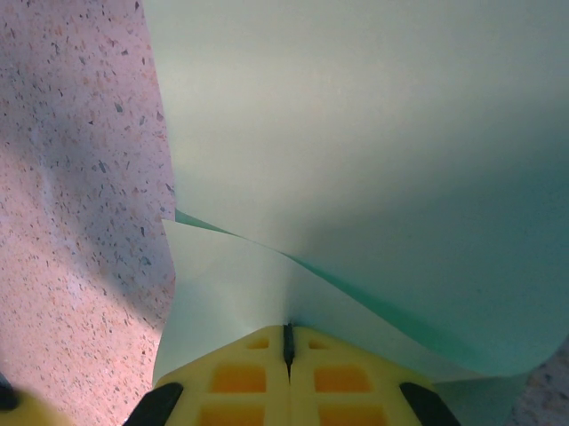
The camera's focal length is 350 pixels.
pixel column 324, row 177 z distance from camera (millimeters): 76
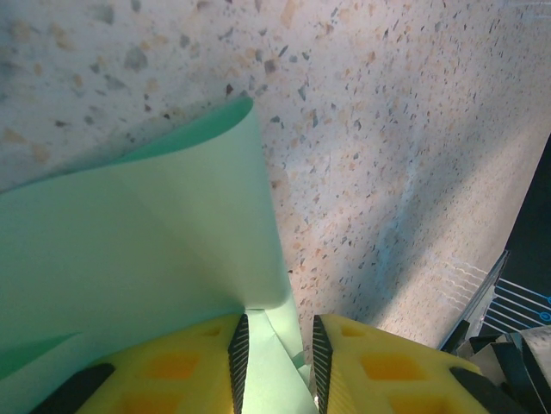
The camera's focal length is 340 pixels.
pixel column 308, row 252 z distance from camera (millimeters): 109
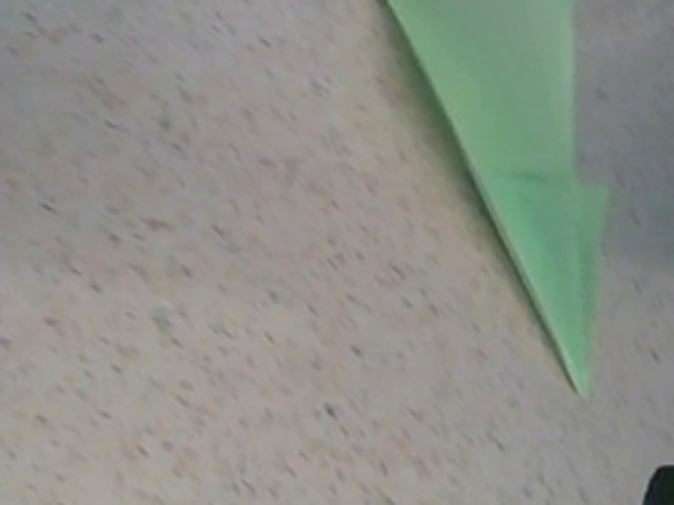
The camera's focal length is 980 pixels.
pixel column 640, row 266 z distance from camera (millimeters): 493
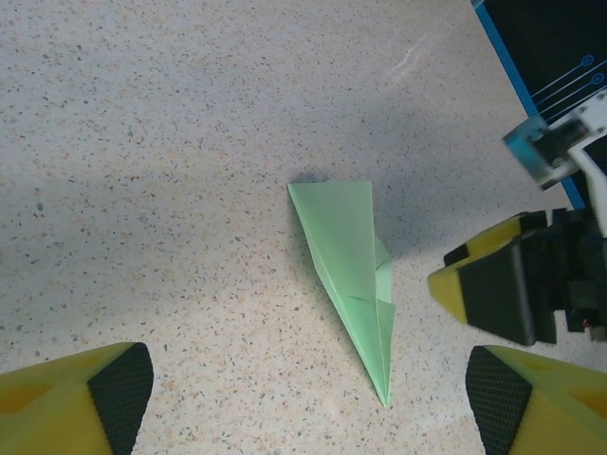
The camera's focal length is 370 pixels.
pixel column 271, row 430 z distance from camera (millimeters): 260
